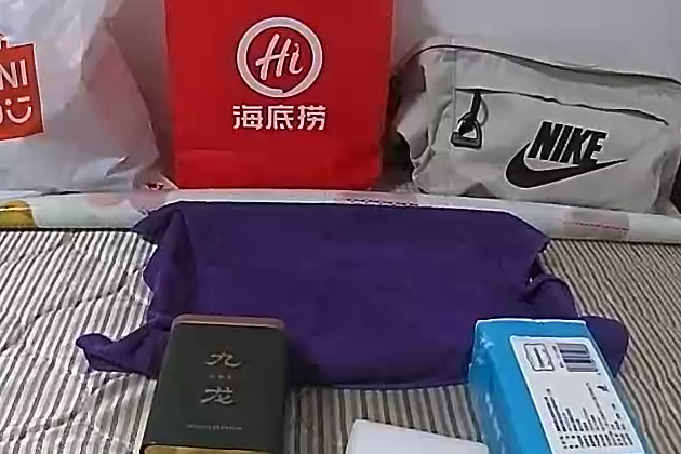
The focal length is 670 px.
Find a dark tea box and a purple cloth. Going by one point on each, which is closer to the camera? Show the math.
Dark tea box: pixel (214, 423), depth ~ 36.6 cm
Purple cloth: pixel (383, 296), depth ~ 57.4 cm
Compare the depths: 36.6 < 57.4
Closer: dark tea box
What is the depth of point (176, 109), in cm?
67.0
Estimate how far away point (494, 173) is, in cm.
67.9
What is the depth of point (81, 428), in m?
0.443
